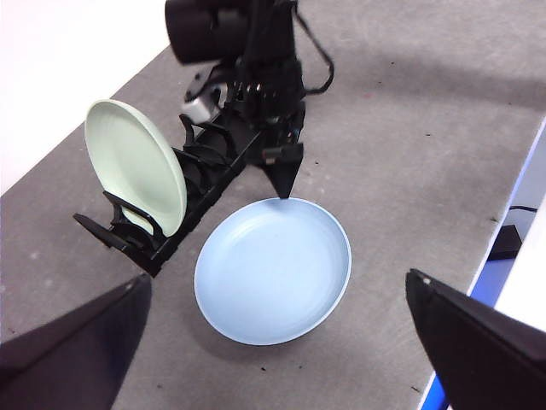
How far must I translate sideways so my jaws align with the blue plate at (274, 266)?
Answer: 0.7 cm to the left
At what distance from the camera does the blue plate appear?
Answer: about 50.1 cm
